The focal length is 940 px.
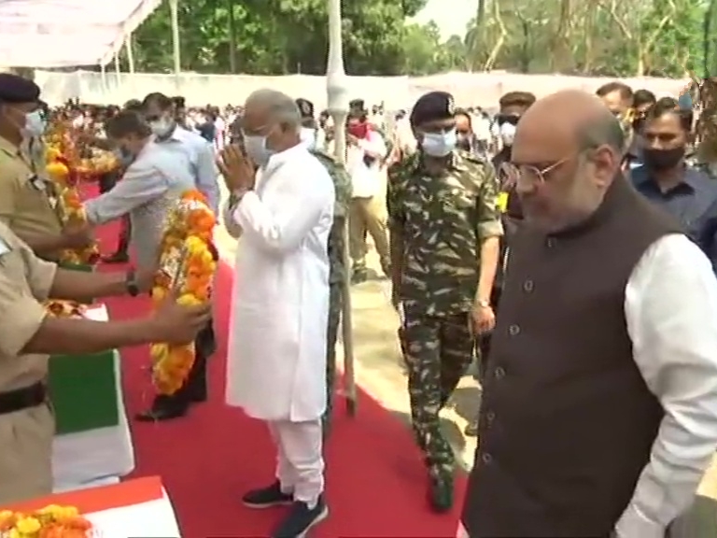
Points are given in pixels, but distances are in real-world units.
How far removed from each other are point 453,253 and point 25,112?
1.86 metres

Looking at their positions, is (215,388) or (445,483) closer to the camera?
(445,483)

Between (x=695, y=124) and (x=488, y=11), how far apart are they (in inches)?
24.4

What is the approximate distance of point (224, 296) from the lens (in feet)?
20.1

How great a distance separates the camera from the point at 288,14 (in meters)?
4.66

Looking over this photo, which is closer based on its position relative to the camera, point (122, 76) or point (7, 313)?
point (7, 313)

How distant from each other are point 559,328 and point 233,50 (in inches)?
231

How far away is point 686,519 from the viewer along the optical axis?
2465mm

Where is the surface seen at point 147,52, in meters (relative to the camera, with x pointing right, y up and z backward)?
(-3.25, 3.34, -14.69)

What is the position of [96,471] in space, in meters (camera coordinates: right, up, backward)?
(-0.97, -0.75, -3.54)

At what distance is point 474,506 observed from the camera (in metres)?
1.73

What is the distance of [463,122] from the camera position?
3.81m

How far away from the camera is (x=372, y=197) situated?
21.8 ft

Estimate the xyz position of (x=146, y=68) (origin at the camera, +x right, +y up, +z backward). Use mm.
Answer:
(-3887, 3667, -17390)

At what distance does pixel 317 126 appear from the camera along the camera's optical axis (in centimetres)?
581

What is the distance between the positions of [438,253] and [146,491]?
68.8 inches

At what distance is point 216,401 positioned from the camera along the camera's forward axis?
15.4 feet

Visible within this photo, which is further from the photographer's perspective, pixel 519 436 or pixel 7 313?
pixel 7 313

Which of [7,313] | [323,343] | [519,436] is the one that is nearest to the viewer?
[519,436]

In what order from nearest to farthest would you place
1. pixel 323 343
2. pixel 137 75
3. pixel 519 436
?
pixel 519 436 < pixel 323 343 < pixel 137 75

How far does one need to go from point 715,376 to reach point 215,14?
18.2ft

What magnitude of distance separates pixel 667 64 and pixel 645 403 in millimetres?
1048

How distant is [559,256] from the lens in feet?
5.00
